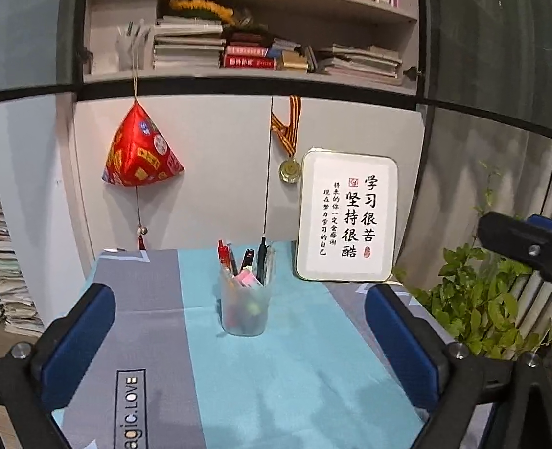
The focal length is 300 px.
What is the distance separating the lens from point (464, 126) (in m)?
0.786

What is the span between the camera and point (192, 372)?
0.343 m

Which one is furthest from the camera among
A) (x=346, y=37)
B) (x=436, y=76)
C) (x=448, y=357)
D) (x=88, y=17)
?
(x=346, y=37)

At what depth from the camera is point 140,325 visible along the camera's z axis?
1.309 feet

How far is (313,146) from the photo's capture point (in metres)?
0.811

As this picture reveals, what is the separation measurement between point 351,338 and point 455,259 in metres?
0.388

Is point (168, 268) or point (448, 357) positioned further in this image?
point (168, 268)

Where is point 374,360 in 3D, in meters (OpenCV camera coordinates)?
(0.143, 0.195, 0.382)

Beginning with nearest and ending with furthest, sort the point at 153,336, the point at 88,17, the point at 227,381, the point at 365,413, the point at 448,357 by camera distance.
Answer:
the point at 448,357, the point at 365,413, the point at 227,381, the point at 153,336, the point at 88,17

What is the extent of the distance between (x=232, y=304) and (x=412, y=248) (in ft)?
3.050

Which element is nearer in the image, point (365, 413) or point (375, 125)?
point (365, 413)

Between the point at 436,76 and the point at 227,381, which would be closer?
the point at 227,381

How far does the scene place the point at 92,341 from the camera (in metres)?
0.083

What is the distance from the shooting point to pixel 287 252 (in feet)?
2.092

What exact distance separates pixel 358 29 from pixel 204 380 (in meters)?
1.176

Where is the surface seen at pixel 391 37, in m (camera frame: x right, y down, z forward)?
(0.443, -0.662, 0.881)

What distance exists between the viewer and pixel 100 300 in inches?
3.62

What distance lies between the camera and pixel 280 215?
879 millimetres

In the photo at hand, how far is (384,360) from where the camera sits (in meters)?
0.383

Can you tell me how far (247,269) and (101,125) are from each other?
54.9 cm

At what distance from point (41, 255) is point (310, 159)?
0.767m

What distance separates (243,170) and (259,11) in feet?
1.845

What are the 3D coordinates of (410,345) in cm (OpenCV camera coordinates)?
(4.3, 3.8, 8.2)
